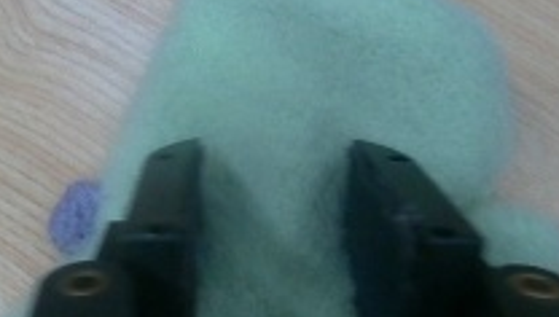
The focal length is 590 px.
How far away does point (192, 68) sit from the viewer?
0.323ft

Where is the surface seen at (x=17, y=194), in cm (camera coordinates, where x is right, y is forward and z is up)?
(-5.4, 11.5, -0.7)

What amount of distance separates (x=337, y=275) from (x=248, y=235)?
1.5cm

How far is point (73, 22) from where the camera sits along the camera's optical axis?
0.13 m

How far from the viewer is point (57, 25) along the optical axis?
0.428ft

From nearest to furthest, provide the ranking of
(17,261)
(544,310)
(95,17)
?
(544,310) → (17,261) → (95,17)

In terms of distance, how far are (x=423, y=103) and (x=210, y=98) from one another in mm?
34

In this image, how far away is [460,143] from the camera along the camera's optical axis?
0.318 feet

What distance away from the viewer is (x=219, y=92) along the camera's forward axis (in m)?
0.10

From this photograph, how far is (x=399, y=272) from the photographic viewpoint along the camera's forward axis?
0.07 meters

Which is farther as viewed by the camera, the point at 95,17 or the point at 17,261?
the point at 95,17

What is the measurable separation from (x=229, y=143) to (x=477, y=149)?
0.134ft

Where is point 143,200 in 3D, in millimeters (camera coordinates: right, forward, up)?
(-17, 71, -5)

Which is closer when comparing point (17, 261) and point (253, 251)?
point (253, 251)

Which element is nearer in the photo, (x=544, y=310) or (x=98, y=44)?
(x=544, y=310)

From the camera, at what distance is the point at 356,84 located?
9.6cm

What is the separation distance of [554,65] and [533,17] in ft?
0.04

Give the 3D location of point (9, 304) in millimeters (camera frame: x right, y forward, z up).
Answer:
(-52, 107, -28)

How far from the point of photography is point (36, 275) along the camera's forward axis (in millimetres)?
110

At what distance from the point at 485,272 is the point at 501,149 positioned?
0.197 feet

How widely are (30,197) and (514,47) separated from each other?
111 millimetres

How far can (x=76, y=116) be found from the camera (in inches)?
4.82

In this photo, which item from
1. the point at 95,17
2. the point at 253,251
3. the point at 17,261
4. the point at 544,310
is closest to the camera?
the point at 544,310
